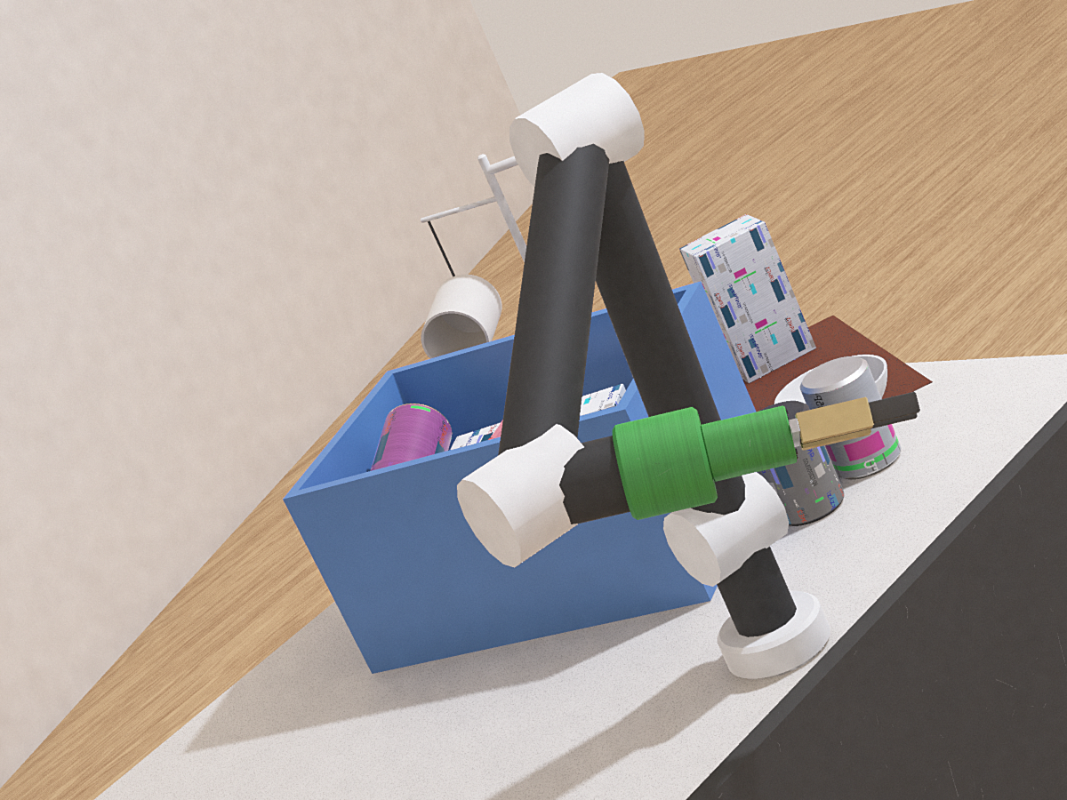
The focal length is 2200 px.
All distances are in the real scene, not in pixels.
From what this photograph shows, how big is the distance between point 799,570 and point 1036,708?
1.020 ft

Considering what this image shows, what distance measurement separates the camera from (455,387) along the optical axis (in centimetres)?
249.1

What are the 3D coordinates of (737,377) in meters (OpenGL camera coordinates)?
(0.220, 0.024, -2.378)

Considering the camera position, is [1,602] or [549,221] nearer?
[549,221]

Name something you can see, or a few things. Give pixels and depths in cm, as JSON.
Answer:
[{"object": "box", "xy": [750, 296], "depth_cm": 262.3}, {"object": "mug", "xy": [461, 316], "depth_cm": 270.7}]

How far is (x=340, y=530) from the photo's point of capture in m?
2.270

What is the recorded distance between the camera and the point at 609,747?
78.40 inches

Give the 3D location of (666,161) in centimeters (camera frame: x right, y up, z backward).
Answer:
(43.8, 78.7, -725.7)

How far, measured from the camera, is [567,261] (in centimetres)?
172.5

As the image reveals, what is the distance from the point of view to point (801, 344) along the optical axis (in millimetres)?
2655

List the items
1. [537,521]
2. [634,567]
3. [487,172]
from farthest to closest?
1. [487,172]
2. [634,567]
3. [537,521]

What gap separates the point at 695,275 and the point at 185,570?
3137 millimetres

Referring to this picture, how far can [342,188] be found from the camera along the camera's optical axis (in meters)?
6.503

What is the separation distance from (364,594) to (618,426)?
0.732m

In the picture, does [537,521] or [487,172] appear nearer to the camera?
[537,521]

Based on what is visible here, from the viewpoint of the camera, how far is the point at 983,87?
652.3 centimetres

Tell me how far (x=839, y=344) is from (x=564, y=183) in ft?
3.112

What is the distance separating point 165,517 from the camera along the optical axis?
5.506 meters
